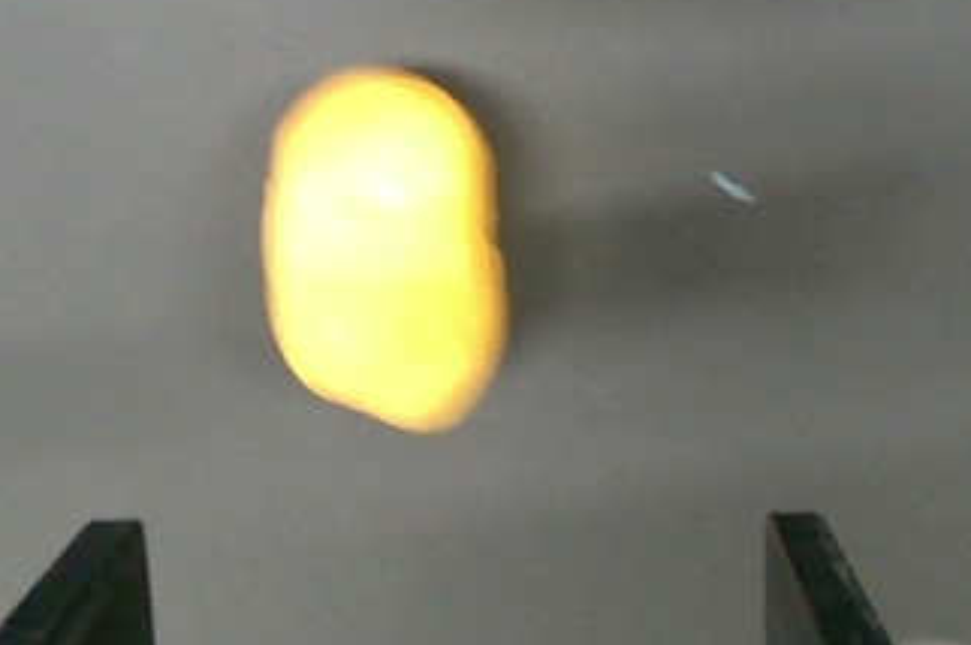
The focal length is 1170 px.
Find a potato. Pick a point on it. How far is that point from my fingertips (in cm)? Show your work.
Where the fingertips would meet: pixel (460, 602), depth: about 16.4 cm
Potato: pixel (381, 245), depth: about 27.4 cm
Forward = object depth - fingertip depth = 27.4 - 16.4 = 11.0 cm
Right of the fingertips: about -2.5 cm
Down from the fingertips: about -4.2 cm
Distance = sqrt(forward^2 + right^2 + down^2) = sqrt(11.0^2 + (-2.5)^2 + (-4.2)^2) = 12.0 cm
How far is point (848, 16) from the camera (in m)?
0.31
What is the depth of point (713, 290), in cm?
33.0
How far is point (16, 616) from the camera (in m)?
0.13
